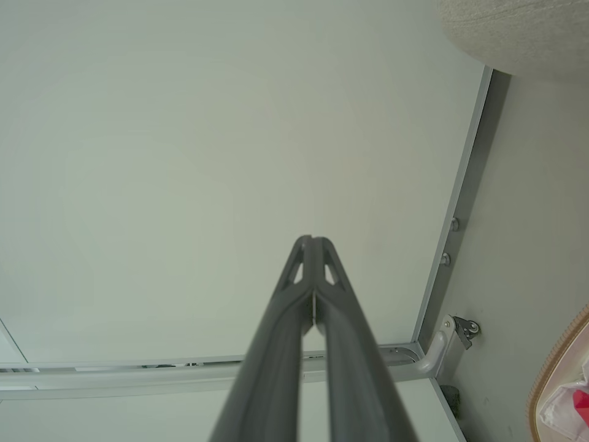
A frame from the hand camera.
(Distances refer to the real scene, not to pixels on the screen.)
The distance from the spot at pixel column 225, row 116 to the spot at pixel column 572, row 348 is 656 mm.
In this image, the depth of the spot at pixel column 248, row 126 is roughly 613 mm.
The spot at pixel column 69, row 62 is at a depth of 530 mm.
